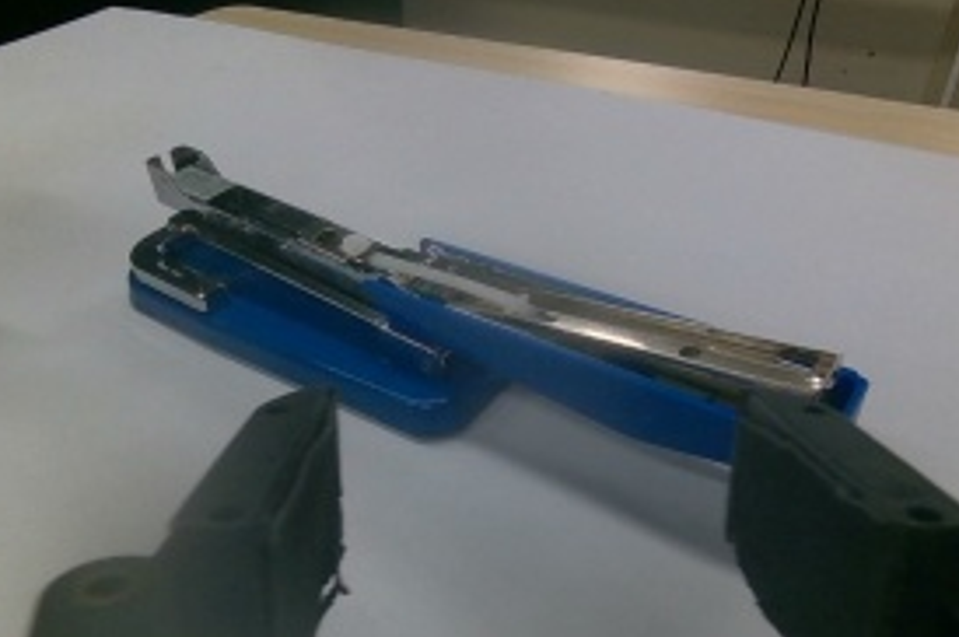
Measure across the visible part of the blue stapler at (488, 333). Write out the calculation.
Actual size ≈ 4.2 cm
Edges: (459, 427), (510, 264)
Size in the image = √((510 − 459)² + (427 − 264)²) = 171 px
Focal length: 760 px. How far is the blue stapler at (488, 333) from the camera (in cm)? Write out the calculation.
Depth = focal length × actual size ÷ size in the image = 760 × 4.2 ÷ 171 = 18.7 cm
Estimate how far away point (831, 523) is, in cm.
7.3
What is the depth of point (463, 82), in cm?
37.5
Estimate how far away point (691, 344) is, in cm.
15.2
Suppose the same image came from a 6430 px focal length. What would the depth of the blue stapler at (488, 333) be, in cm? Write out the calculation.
Depth = focal length × actual size ÷ size in the image = 6430 × 4.2 ÷ 171 = 157.9 cm
